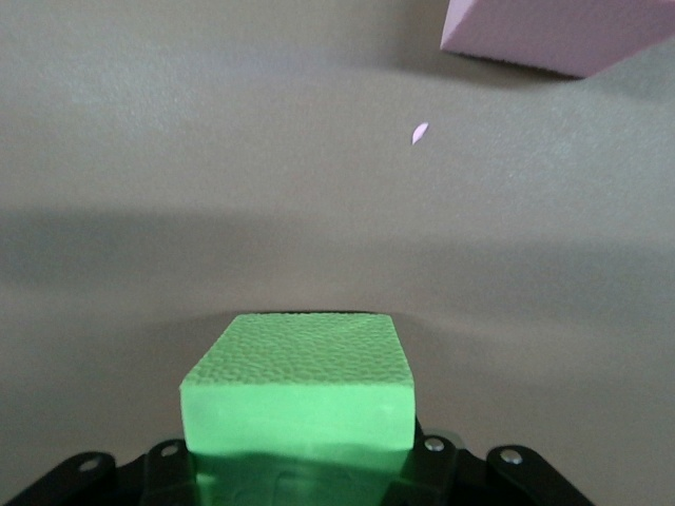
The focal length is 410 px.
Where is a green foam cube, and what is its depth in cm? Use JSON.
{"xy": [312, 387], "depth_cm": 10.0}
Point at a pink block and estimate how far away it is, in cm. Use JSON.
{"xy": [575, 37], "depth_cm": 12.5}
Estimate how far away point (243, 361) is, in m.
0.11
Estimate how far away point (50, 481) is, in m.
0.10
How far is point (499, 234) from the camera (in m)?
0.17
